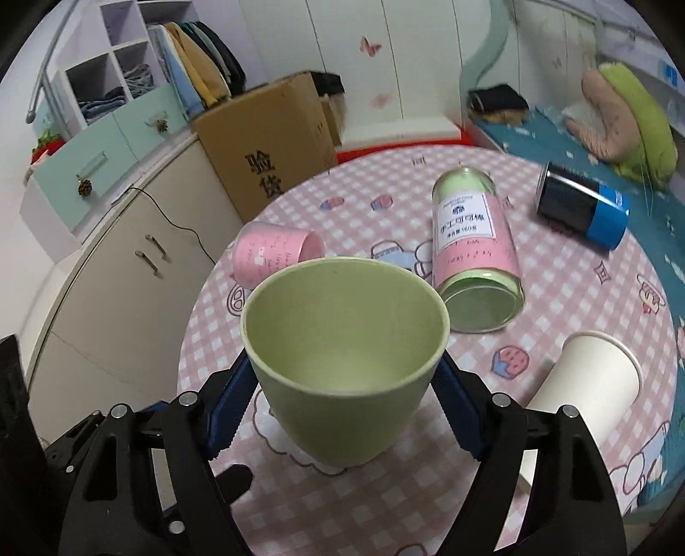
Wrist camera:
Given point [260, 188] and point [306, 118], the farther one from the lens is point [260, 188].
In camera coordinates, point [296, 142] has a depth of 87.3 centimetres.
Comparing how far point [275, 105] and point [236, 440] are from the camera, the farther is point [275, 105].
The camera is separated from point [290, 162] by 94.1 centimetres.
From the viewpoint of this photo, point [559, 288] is 18.1 centimetres away.
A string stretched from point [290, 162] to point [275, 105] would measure 24.6 centimetres.
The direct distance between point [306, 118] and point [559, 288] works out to 91.9 centimetres.
